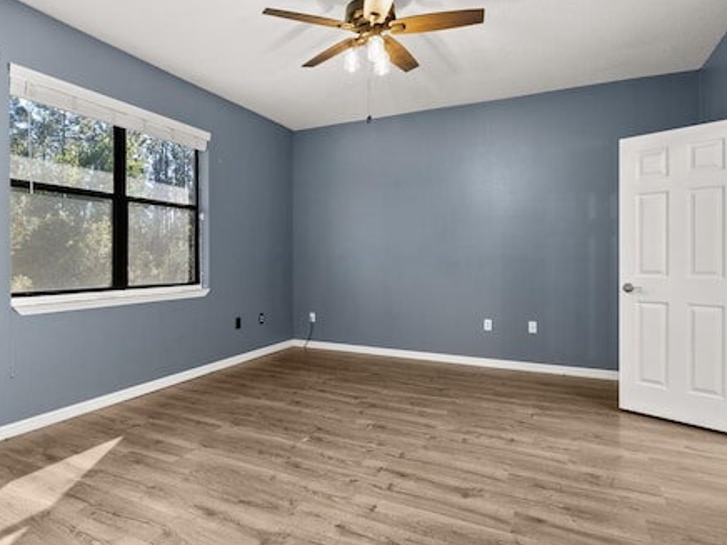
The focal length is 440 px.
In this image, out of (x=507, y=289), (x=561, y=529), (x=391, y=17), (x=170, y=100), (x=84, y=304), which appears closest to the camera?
(x=561, y=529)

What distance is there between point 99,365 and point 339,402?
1857 millimetres

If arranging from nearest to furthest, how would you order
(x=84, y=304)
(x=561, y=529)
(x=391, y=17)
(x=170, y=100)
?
1. (x=561, y=529)
2. (x=391, y=17)
3. (x=84, y=304)
4. (x=170, y=100)

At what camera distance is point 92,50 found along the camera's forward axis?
309 cm

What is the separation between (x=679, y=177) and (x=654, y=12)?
1.11 m

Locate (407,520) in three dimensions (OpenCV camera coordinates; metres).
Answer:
(0.18, 1.07, 1.96)

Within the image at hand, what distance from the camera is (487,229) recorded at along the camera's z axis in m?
4.79

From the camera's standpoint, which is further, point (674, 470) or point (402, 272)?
point (402, 272)

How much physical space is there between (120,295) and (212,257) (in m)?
1.08

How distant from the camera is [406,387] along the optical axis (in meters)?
3.98

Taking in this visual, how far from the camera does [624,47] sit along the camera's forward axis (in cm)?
362

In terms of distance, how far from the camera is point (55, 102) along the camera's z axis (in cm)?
283

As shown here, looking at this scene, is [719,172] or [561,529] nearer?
[561,529]

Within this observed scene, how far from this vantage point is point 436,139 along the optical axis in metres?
4.97

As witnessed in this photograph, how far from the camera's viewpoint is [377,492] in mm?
2177

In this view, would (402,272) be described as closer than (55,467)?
No

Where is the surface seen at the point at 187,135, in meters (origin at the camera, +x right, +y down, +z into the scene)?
(-1.63, -1.26, 3.94)

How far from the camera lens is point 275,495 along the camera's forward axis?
6.93ft

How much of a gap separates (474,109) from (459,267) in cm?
169

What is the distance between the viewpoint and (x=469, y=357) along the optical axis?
4.88 metres

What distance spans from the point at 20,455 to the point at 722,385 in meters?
4.35

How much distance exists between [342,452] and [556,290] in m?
2.93

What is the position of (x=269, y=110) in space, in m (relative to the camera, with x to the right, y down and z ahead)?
(-1.08, -1.81, 4.88)
